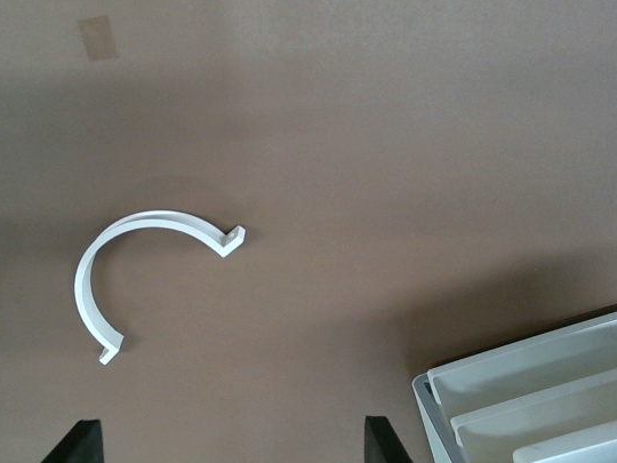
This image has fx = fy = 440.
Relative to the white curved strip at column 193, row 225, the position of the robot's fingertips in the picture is lower.
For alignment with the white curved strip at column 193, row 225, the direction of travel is left.
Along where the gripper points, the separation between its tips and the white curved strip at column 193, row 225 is 233 mm.
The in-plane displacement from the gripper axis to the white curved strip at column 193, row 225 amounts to 52 mm left and 71 mm up.
